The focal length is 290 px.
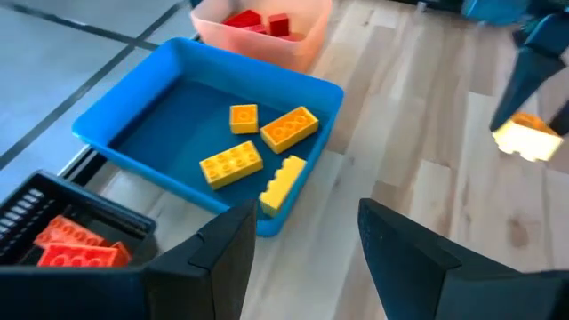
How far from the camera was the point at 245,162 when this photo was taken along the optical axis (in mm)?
327

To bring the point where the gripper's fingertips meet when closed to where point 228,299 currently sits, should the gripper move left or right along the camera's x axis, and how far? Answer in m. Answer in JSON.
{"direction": "left", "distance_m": 0.025}

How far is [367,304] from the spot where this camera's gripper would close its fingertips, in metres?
0.203

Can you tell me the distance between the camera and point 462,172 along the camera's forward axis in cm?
33.7

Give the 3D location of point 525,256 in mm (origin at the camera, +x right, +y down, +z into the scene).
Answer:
(238, 93, 283)

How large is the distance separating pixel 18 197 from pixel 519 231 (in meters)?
0.510

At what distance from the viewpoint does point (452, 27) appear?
489 millimetres

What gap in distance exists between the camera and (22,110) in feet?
5.168

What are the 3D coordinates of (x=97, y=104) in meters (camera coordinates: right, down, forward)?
(-0.217, -0.067, 0.328)

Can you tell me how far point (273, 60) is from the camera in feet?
1.356

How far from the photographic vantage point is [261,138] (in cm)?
37.0

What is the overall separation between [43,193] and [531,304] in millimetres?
391

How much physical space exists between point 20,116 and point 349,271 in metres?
2.008

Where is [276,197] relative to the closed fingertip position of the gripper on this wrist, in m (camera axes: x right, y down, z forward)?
(-0.020, 0.016, 0.183)

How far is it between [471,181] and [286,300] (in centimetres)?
24.6

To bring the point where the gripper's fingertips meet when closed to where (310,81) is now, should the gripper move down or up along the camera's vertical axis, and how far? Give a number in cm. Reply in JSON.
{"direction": "up", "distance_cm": 11.5}

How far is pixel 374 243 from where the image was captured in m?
0.091

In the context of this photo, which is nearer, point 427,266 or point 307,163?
point 427,266

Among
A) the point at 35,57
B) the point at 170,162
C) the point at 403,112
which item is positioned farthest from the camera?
the point at 35,57

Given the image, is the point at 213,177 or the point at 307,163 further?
the point at 213,177

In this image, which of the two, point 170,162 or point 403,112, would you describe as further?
point 403,112

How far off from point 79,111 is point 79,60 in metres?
0.479

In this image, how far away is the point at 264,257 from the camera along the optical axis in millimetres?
292

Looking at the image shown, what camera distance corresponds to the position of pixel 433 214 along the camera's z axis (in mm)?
310

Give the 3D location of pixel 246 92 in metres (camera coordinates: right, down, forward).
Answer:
(-0.056, -0.100, 0.405)

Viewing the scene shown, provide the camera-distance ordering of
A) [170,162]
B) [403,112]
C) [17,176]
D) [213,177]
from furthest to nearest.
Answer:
[17,176]
[403,112]
[170,162]
[213,177]

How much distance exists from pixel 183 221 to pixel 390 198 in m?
0.231
